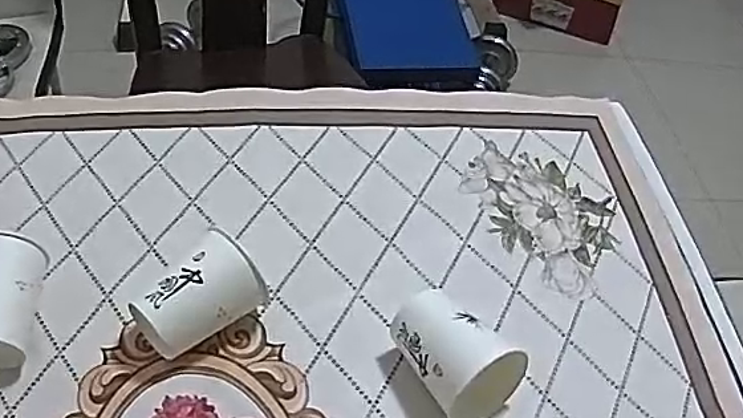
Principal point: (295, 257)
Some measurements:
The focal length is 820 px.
From the gripper camera's point of view, where exactly is the white paper cup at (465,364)? Please answer with x, y, z in cm using the axes x right, y down, z forward. Answer: (11.6, 6.5, 54.4)
